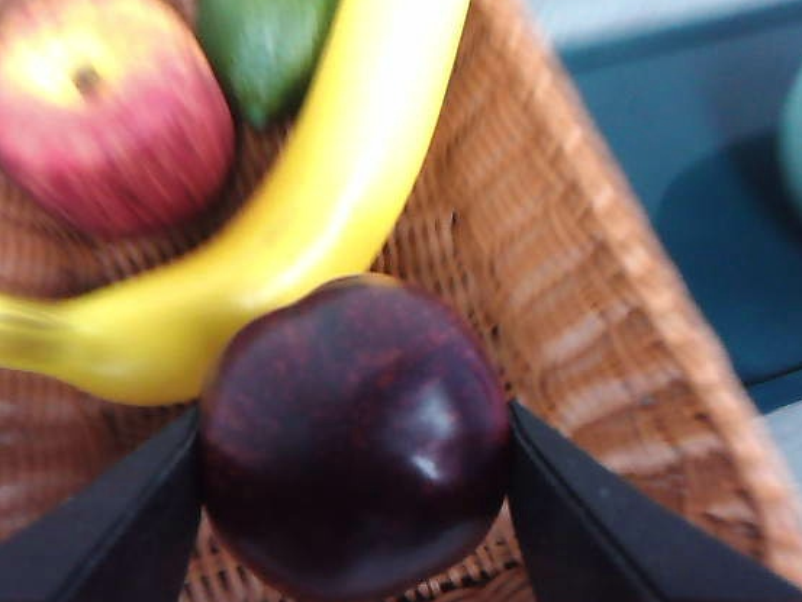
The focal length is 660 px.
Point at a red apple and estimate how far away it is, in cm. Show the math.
Location: (100, 108)
Edge pixels: (8, 169), (202, 52)
Span in the image = sqrt((202 - 8)^2 + (169 - 52)^2) = 227 px
True span: about 6.3 cm
Distance from the camera = focal length * true span / span in the image = 660 * 6.3 / 227 = 18.3 cm
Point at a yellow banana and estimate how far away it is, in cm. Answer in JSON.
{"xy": [319, 192], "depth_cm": 19.3}
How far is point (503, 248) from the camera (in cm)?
21.9
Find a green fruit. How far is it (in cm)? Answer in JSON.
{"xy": [267, 13], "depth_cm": 21.2}
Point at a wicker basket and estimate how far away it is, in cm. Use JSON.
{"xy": [577, 311], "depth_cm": 19.3}
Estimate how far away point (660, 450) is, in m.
0.173
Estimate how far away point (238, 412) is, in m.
0.101
